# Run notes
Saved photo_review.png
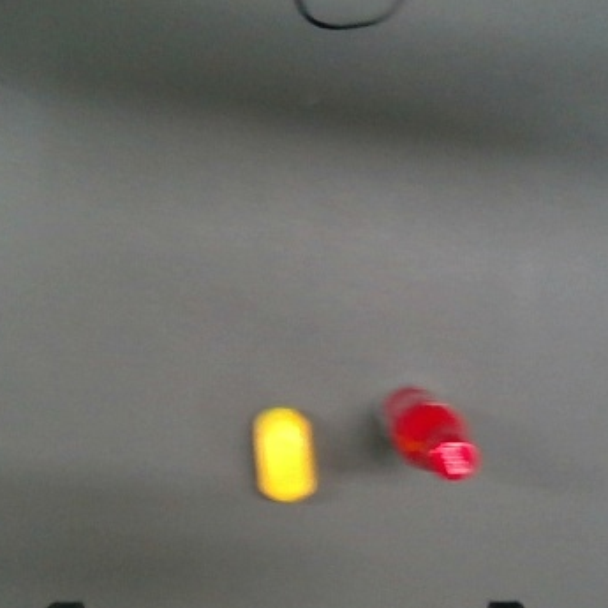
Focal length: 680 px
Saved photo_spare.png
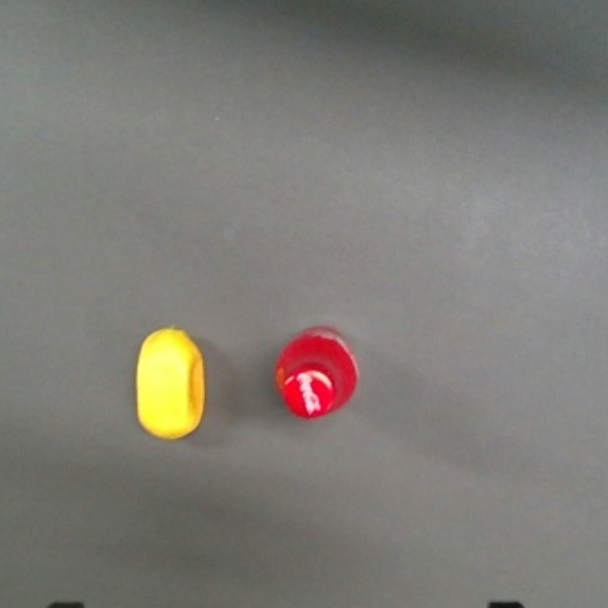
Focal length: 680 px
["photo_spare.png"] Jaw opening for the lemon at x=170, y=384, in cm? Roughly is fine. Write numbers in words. five centimetres
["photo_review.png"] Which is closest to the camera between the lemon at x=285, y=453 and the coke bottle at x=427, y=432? the coke bottle
